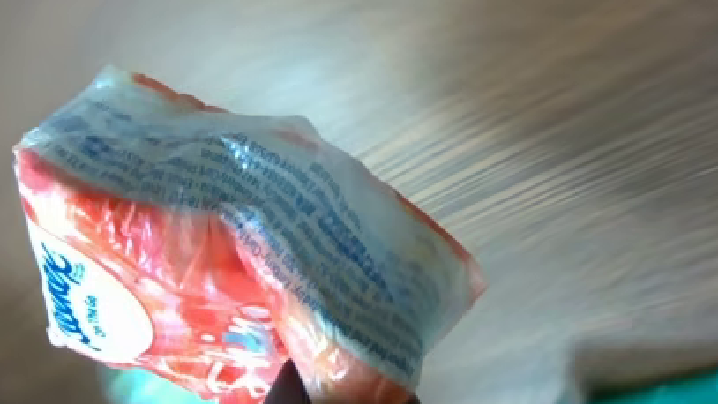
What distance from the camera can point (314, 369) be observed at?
7.4 centimetres

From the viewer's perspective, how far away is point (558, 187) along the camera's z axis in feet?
0.551

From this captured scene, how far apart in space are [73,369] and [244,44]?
248 mm

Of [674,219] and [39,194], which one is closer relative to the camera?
[39,194]

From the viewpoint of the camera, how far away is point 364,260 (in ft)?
0.262

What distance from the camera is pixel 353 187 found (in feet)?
0.281

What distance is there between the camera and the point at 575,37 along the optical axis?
152 mm

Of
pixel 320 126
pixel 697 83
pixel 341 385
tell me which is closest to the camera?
pixel 341 385

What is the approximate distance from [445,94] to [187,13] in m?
0.105

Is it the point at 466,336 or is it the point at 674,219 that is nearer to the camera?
the point at 674,219

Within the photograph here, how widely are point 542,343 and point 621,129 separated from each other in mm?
74

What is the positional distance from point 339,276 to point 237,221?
16mm

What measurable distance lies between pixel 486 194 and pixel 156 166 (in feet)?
0.389

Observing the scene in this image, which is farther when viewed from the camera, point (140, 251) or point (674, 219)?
point (674, 219)

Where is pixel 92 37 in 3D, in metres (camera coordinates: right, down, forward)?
(-0.115, -0.071, 0.240)

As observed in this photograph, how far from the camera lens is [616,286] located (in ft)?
0.558

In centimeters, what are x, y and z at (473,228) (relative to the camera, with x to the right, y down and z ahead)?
(3.7, 0.8, 18.5)

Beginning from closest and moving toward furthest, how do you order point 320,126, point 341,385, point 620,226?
point 341,385
point 620,226
point 320,126

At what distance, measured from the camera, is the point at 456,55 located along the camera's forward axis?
0.168 m

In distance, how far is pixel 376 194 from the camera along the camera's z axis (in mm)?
87

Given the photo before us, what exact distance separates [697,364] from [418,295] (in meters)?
0.126

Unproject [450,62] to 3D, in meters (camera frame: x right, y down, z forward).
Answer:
(0.027, -0.042, 0.170)

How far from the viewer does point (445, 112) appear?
0.578 ft
